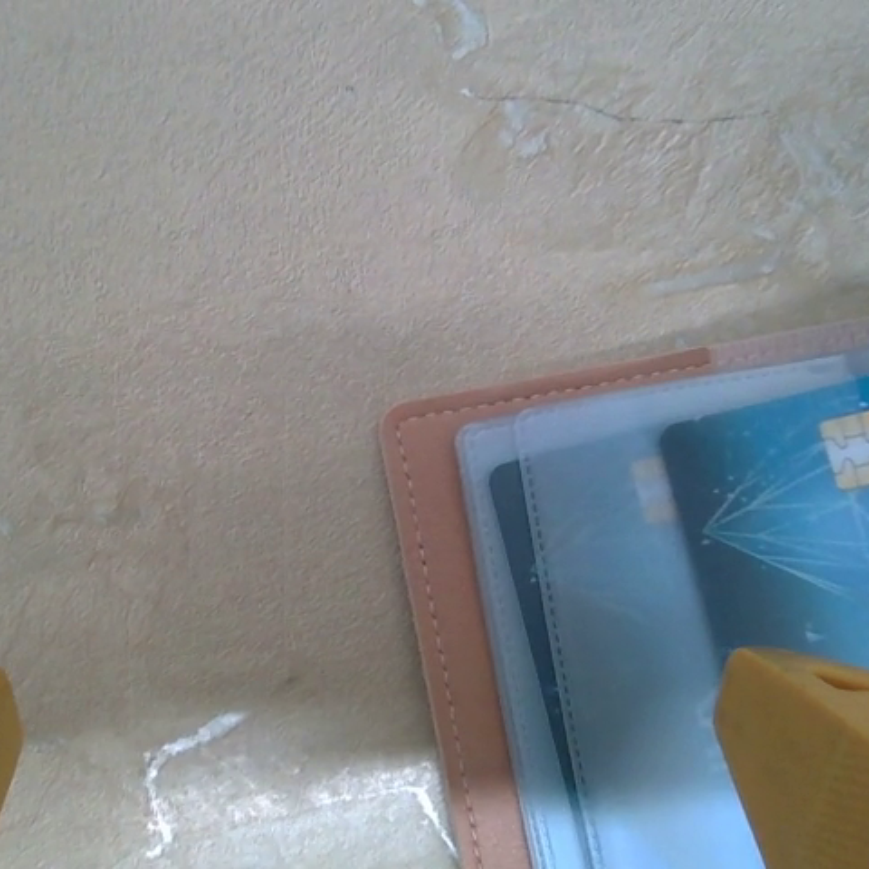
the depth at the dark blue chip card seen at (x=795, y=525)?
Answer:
Measured from the camera, the dark blue chip card seen at (x=795, y=525) is 11.8 cm away.
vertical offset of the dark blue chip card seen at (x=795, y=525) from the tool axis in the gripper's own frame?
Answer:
In end-effector coordinates, the vertical delta from the gripper's pointing axis to the dark blue chip card seen at (x=795, y=525) is 0.6 cm up.
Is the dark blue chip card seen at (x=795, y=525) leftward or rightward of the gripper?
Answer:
Relative to my fingers, the dark blue chip card seen at (x=795, y=525) is on my right.
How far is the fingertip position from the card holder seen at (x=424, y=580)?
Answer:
The card holder seen at (x=424, y=580) sits 3.3 cm from the gripper's fingertips.
